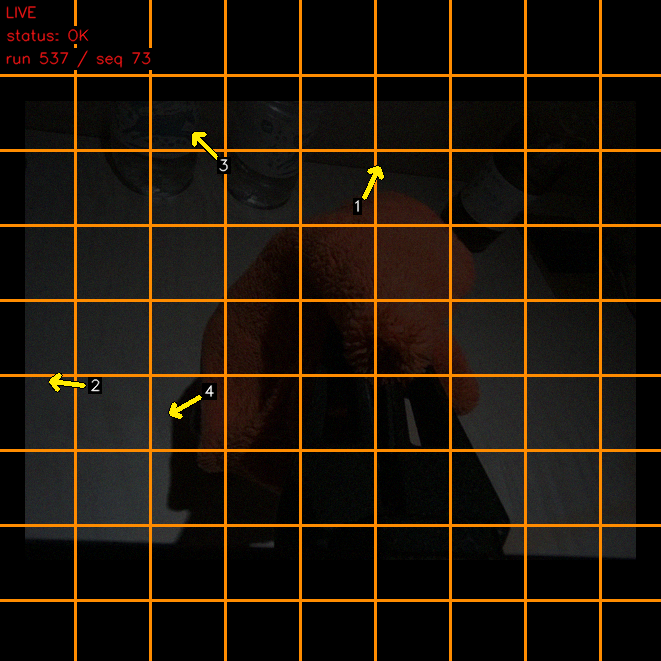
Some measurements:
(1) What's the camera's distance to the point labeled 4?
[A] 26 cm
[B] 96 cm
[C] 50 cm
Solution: [A] 26 cm
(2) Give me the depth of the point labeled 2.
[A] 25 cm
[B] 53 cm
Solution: [A] 25 cm
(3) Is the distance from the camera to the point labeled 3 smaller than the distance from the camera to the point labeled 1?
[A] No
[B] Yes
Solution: [B] Yes
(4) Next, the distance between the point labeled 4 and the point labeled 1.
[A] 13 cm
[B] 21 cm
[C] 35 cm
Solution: [C] 35 cm
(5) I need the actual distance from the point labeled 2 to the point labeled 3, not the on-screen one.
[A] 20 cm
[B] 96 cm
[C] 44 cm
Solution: [A] 20 cm
